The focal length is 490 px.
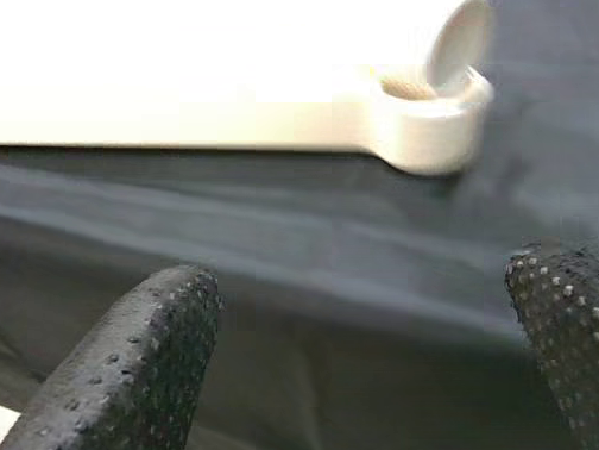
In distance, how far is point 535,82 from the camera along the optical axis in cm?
28.1

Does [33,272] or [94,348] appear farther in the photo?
[33,272]

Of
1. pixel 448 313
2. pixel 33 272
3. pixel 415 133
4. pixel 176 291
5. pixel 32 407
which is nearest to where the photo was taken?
pixel 32 407

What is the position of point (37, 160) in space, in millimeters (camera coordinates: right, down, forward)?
(-161, -40, 309)

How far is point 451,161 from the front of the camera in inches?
9.19

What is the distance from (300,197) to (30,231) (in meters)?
0.15

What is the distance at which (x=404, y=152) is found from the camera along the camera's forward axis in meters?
0.24

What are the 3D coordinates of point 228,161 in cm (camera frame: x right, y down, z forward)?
(-3.9, -3.5, 27.2)

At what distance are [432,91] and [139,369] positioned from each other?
0.643 ft

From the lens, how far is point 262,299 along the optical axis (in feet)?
0.71

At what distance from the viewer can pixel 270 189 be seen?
250 mm

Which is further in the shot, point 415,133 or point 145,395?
point 415,133

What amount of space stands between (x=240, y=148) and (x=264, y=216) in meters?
0.06

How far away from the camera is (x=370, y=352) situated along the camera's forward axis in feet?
0.67

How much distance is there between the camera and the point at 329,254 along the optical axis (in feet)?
0.70

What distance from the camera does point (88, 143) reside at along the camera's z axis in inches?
11.92

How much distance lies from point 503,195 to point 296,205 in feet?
0.32

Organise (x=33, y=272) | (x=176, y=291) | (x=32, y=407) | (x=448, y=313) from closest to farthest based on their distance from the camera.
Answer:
(x=32, y=407), (x=176, y=291), (x=448, y=313), (x=33, y=272)

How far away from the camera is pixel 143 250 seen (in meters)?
0.24

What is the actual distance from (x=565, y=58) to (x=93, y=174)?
0.30m

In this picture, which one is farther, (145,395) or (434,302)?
(434,302)

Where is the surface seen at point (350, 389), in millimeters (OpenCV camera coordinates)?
(24, 79, 229)

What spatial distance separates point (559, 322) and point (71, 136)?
11.62 inches
